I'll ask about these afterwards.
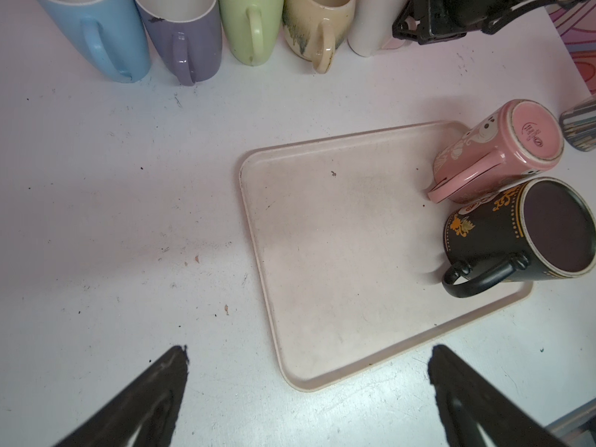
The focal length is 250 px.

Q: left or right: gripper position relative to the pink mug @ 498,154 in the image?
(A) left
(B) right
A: (A)
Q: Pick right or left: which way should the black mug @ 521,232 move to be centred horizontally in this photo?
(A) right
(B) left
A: (B)
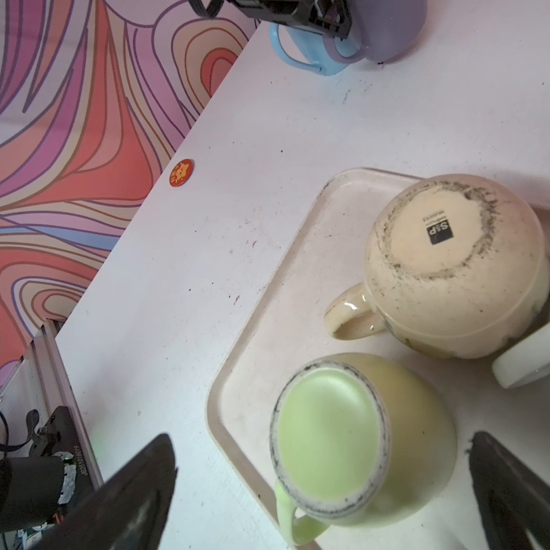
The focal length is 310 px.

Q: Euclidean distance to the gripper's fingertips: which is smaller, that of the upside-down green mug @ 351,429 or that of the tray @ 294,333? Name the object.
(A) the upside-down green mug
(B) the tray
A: (A)
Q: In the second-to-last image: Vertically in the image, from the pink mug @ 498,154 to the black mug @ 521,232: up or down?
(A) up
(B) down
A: (B)
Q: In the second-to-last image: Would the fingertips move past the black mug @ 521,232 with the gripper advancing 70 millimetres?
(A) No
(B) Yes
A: (A)
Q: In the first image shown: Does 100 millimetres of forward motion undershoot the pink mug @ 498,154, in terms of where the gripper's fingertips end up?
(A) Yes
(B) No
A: (A)
